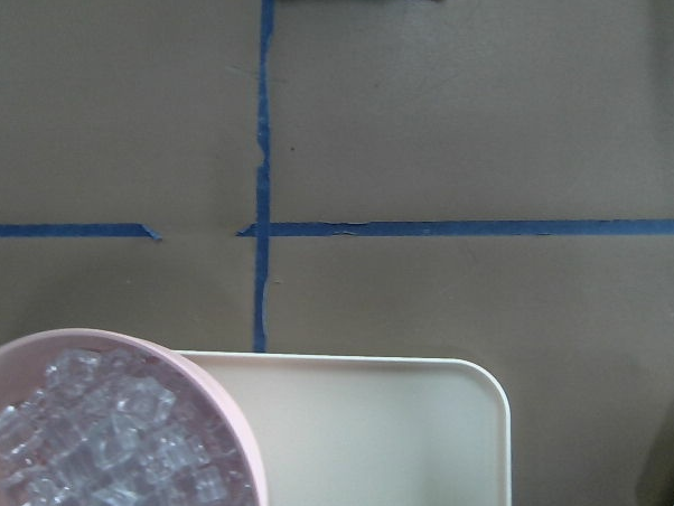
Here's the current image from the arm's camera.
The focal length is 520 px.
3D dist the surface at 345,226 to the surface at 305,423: 140 millimeters.
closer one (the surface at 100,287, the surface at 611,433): The surface at 611,433.
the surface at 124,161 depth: 394 millimeters.
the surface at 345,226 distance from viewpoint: 369 millimeters.
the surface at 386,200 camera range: 366 millimeters.
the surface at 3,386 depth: 307 millimeters.
